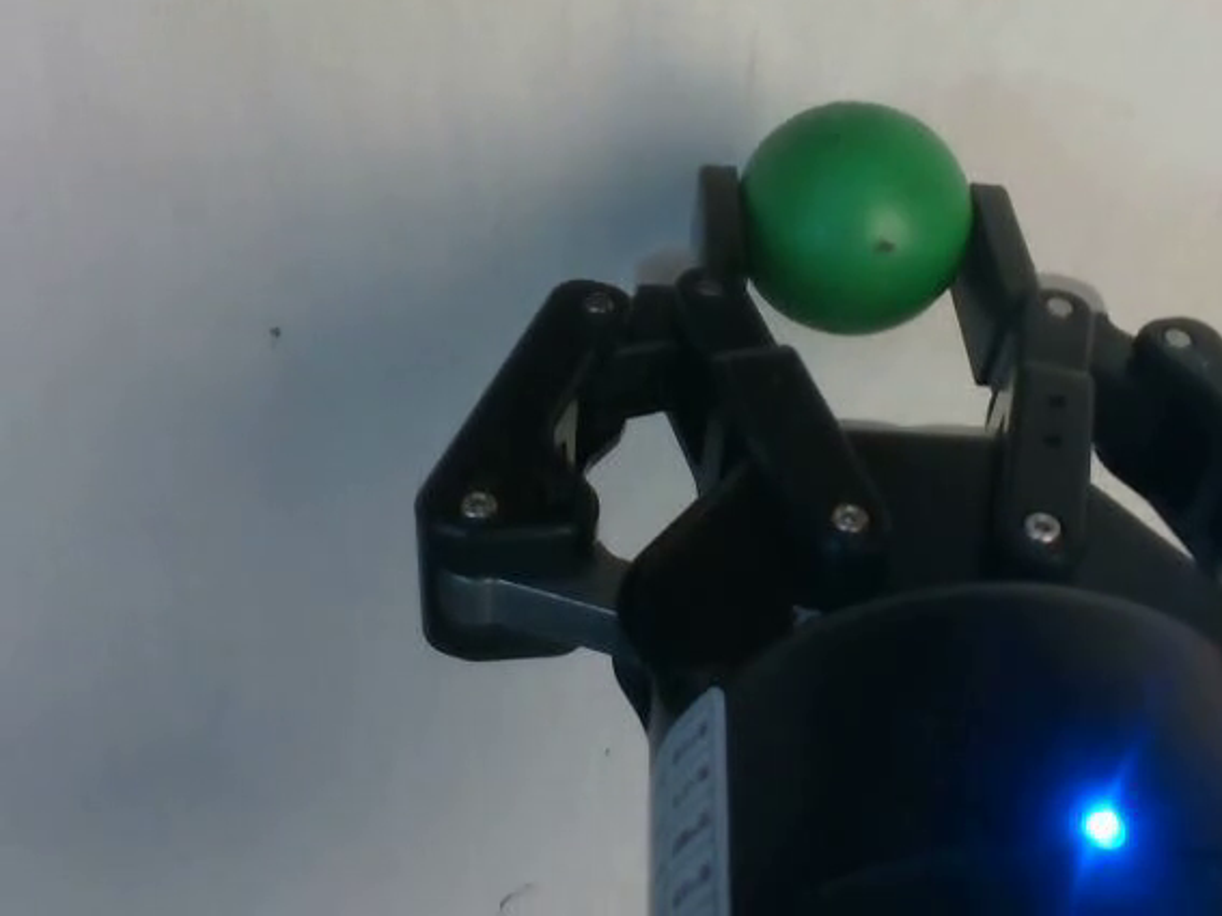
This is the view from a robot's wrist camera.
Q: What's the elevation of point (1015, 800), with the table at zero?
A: 219 mm
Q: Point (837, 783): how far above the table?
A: 214 mm
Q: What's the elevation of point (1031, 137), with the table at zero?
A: 0 mm
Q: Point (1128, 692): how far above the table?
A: 209 mm
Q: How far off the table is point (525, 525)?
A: 165 mm
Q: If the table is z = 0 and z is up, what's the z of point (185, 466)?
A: 0 mm
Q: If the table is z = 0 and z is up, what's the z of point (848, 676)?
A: 203 mm
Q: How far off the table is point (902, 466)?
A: 165 mm
